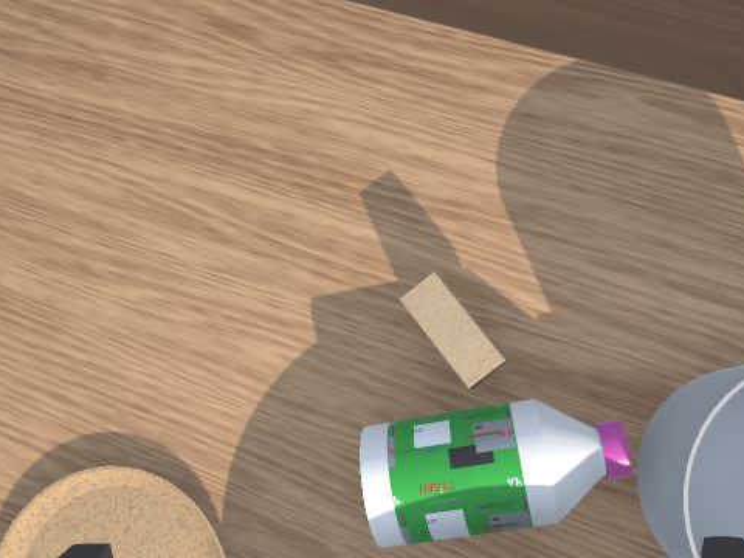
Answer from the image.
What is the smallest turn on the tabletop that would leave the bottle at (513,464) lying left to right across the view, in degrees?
9

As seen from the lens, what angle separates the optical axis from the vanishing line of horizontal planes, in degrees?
75

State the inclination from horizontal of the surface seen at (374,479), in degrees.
10

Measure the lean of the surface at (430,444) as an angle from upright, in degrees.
55

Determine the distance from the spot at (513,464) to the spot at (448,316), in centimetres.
9

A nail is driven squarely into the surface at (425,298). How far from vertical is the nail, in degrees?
0

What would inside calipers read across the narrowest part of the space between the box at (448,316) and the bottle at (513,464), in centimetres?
1

